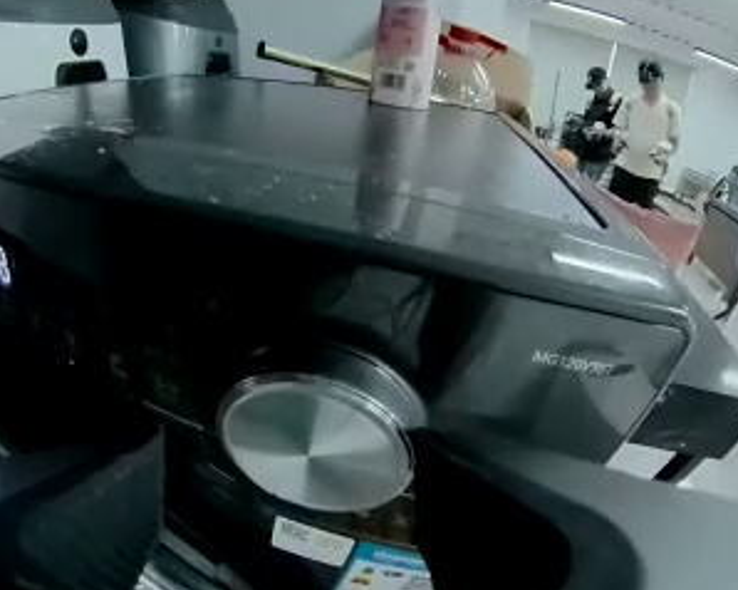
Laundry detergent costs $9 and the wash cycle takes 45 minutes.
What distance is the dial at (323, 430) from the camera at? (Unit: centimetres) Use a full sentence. The z-distance from the camera to the dial at (323, 430) is 10.5 cm.
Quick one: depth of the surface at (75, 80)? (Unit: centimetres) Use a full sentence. From the lens, the surface at (75, 80) is about 48.0 cm away.
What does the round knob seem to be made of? It seems to be made of brushed metal.
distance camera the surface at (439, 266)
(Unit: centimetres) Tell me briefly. The camera depth at the surface at (439, 266) is 9.9 cm.
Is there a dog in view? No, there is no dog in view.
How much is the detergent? It costs $9.
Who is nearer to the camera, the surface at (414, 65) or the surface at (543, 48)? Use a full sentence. Of the surface at (414, 65) and the surface at (543, 48), the lower depth value goes to the surface at (414, 65).
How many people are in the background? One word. Two
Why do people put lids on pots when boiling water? A lid traps heat so the water boils faster.
